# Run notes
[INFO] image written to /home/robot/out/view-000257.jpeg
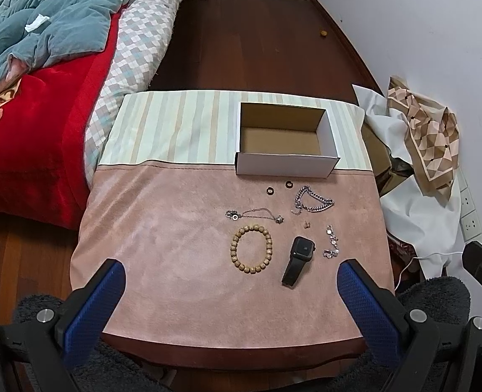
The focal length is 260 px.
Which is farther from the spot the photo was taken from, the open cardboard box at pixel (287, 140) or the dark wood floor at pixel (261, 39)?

the dark wood floor

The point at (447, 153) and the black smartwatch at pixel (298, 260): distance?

75.2 centimeters

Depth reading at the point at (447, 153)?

68.3 centimeters

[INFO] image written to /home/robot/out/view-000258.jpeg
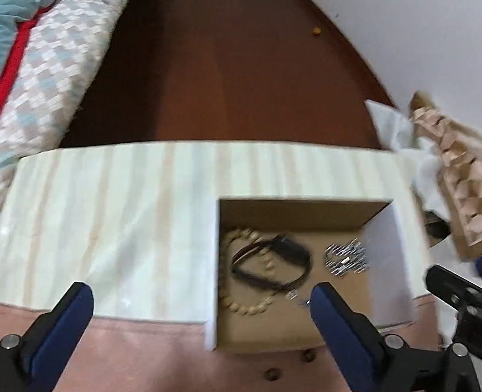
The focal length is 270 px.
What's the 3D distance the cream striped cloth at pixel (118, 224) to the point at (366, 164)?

32.8 centimeters

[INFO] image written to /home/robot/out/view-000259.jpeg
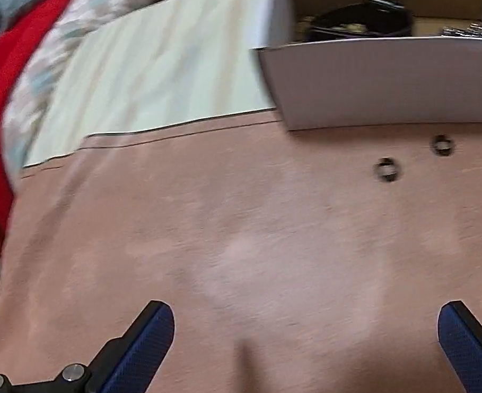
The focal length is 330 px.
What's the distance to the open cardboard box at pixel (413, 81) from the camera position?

14.6 centimeters

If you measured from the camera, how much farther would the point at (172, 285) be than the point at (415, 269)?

4.1 centimeters

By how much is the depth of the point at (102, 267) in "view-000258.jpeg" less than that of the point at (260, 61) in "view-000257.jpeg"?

110.1 centimeters

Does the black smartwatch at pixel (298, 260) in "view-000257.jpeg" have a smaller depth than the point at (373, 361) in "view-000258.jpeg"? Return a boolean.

false

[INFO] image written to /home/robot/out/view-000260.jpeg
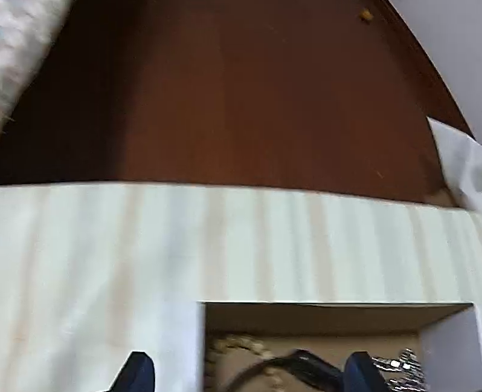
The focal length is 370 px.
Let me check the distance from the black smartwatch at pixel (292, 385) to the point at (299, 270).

8.6 centimeters

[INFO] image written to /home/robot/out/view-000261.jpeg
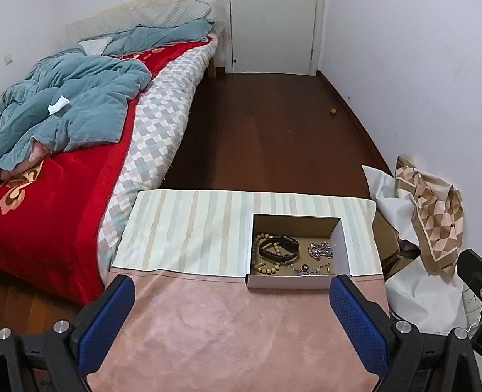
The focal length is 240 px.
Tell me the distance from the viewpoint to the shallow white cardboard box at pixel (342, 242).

40.7 centimeters

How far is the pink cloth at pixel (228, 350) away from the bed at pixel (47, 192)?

59.6 centimeters

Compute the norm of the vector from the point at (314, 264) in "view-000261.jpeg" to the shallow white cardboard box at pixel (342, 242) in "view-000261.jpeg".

7.5 centimeters

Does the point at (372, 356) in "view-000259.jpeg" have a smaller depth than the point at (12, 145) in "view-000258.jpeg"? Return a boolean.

true

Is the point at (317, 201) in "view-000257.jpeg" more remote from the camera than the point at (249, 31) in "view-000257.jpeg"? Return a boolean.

false

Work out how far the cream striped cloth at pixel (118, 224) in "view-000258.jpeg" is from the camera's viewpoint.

27.1 centimeters

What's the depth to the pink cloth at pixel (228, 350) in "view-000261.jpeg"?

33.9 centimeters

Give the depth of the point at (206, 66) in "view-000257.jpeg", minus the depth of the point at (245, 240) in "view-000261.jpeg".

81.8 centimeters

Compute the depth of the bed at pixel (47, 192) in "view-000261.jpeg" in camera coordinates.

48.7 centimeters

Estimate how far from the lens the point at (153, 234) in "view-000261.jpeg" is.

48.8 centimeters

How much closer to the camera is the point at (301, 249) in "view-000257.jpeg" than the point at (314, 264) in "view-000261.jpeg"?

6.9 centimeters

